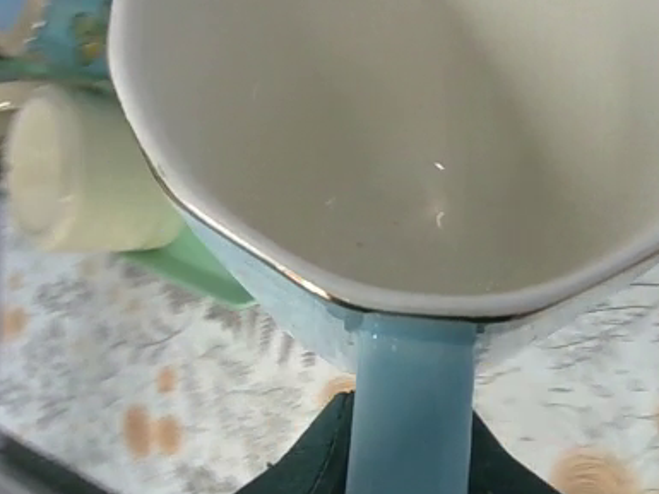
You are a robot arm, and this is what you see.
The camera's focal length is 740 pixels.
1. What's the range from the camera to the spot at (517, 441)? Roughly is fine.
322 millimetres
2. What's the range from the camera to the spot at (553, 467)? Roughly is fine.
307 millimetres
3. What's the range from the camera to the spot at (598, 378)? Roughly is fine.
296 millimetres
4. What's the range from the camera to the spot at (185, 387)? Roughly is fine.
507 millimetres
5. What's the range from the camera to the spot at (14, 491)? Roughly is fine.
694 millimetres
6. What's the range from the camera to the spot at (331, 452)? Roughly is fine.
108 millimetres
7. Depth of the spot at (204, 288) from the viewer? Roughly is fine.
468 millimetres
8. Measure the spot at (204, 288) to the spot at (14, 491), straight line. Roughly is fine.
370 millimetres
